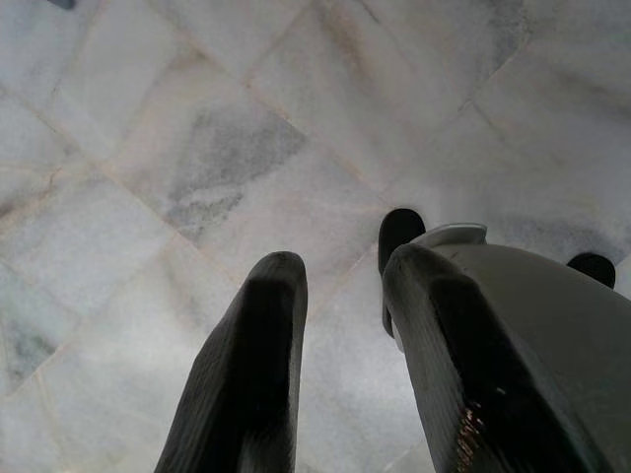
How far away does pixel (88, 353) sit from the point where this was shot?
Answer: About 27.8 inches.
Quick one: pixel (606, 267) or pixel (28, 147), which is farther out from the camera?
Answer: Pixel (28, 147).
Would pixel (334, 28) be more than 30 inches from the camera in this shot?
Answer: No.
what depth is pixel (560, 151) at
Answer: About 23.7 inches.
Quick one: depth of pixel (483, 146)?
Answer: About 24.1 inches.
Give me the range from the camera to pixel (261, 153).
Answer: About 25.5 inches.
